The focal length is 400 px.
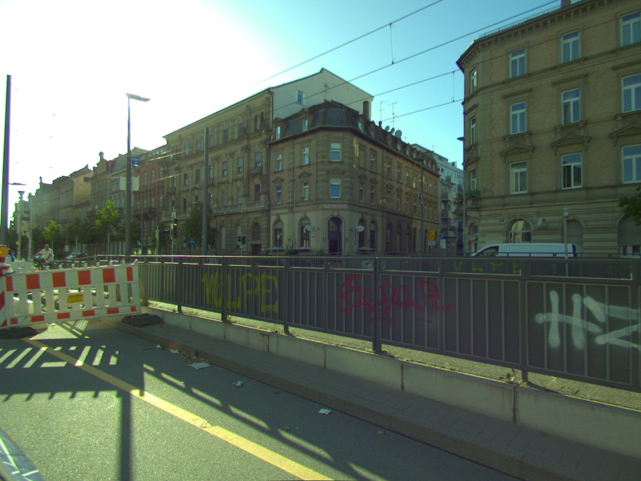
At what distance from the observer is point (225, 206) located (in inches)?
1959

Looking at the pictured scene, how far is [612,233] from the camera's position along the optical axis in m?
22.5

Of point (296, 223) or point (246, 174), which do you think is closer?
point (296, 223)

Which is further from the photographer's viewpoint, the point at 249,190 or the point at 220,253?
the point at 220,253

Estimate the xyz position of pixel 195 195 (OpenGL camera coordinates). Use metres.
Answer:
(-17.28, 6.01, -54.81)

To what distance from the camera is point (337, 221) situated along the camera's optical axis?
1559 inches

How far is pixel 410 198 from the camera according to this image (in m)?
51.3

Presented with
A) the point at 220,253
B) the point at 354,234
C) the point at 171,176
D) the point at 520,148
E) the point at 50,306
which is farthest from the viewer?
the point at 171,176

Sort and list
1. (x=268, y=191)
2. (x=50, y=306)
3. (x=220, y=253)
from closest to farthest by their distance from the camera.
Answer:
(x=50, y=306)
(x=268, y=191)
(x=220, y=253)

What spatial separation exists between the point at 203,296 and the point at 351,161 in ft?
111

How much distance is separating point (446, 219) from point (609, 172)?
1576 inches

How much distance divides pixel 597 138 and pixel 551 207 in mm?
4399

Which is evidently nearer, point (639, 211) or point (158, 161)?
point (639, 211)

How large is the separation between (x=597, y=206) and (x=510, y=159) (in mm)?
5721

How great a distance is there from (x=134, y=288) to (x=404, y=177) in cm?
4553

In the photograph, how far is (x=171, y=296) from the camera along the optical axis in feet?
23.6

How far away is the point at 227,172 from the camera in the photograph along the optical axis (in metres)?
49.6

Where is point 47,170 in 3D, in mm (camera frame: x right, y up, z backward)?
(-14188, 3528, -20556)

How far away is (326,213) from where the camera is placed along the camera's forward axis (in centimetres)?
3793

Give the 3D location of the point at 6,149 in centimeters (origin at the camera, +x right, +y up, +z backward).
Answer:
(-1538, 434, -1931)

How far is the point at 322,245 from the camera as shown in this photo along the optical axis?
3777 centimetres

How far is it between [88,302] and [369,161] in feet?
117

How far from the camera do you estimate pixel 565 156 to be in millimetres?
24489
